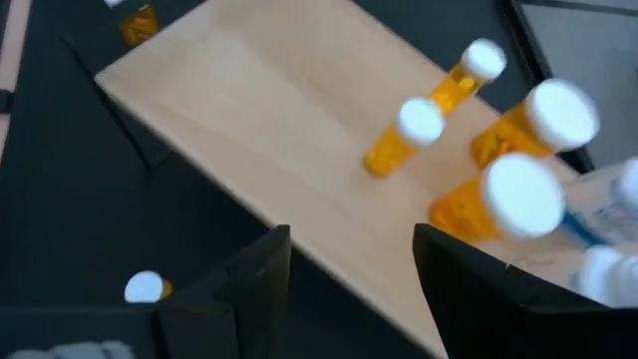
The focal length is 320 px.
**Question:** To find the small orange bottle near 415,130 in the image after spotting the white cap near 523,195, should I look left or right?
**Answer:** left

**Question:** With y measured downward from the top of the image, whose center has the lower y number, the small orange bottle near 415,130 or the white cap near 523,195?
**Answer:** the small orange bottle

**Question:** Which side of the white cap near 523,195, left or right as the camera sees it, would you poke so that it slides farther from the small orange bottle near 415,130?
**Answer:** left

